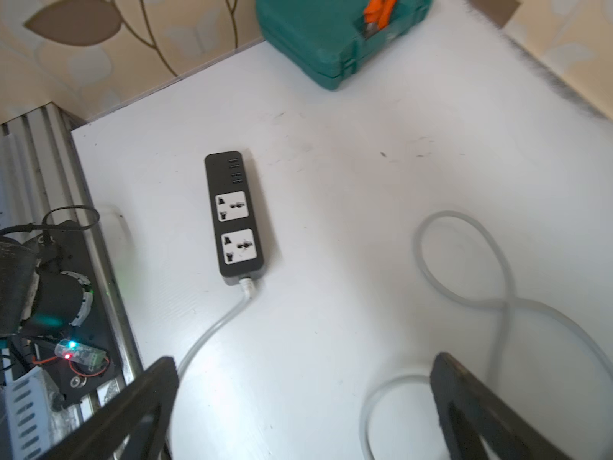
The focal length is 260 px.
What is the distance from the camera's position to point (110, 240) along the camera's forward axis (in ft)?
1.085

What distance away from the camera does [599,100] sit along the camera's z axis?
0.393 metres

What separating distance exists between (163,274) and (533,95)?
0.590 m

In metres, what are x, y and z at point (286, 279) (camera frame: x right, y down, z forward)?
(-0.025, 0.056, 0.316)

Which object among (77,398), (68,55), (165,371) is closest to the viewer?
(165,371)

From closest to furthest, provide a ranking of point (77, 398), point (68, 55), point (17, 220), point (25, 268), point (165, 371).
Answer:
point (165, 371) < point (25, 268) < point (77, 398) < point (17, 220) < point (68, 55)

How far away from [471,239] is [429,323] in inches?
4.53

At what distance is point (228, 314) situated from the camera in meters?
0.304

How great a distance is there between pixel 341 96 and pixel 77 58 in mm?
402

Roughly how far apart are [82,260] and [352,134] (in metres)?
0.389

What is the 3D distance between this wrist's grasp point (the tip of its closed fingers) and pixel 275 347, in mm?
213

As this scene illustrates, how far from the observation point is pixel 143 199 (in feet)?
1.144

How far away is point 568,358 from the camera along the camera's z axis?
0.953 ft

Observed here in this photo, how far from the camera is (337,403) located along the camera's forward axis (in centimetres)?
27.6

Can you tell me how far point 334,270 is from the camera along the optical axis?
32.0 centimetres

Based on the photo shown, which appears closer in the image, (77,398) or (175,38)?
(77,398)

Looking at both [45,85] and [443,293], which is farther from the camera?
[45,85]

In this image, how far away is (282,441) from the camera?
0.874 feet

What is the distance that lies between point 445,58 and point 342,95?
0.611 feet

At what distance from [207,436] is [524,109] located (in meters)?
0.583

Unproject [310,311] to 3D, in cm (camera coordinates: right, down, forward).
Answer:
(0.5, 8.9, 30.5)

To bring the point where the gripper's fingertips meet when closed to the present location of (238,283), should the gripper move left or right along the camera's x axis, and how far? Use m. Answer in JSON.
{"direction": "left", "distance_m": 0.080}

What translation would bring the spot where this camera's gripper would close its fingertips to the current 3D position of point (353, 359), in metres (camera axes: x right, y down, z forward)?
(0.055, 0.084, 0.193)

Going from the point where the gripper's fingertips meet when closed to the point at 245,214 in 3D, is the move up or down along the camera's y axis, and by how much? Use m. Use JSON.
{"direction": "up", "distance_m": 0.067}

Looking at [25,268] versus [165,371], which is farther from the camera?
[25,268]

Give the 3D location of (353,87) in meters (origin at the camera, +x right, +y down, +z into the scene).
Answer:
(0.073, -0.210, 0.407)

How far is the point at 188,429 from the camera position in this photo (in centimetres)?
26.9
